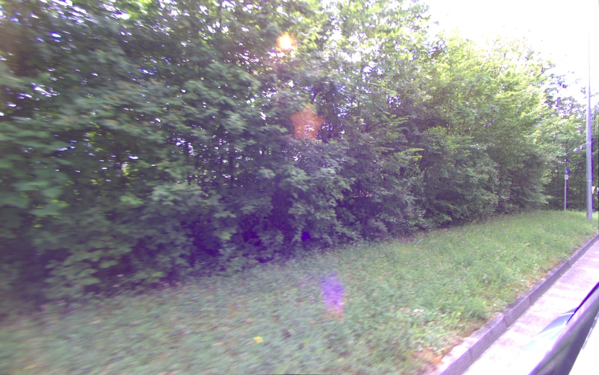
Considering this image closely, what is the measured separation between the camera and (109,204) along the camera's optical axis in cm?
340

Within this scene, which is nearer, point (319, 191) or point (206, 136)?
point (206, 136)

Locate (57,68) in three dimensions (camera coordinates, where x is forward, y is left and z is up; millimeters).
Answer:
(2933, 2257, 1046)

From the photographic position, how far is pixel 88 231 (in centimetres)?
325

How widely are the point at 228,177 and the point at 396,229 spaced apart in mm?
4524

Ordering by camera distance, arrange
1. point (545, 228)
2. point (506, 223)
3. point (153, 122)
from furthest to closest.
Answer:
point (506, 223)
point (545, 228)
point (153, 122)

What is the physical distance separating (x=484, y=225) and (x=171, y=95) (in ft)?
30.7

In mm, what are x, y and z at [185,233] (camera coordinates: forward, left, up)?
(5924, 2096, -912)

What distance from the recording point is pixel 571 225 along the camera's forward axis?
8.94 m

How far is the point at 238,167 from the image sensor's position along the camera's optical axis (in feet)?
14.1

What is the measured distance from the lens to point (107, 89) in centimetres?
304

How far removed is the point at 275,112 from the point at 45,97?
2.38 meters

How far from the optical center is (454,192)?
10.2 m

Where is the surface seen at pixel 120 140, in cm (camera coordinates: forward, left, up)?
(330, 186, 44)

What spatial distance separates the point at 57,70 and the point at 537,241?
8683mm

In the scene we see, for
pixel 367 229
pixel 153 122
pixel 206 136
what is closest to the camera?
pixel 153 122

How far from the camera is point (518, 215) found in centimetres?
1224

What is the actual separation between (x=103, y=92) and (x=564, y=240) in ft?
29.5

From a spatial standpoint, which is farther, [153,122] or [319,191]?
[319,191]

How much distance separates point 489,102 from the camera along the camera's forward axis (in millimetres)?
9142

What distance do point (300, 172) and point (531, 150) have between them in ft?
42.4

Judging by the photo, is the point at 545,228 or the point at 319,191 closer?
the point at 319,191

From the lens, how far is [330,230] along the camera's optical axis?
269 inches
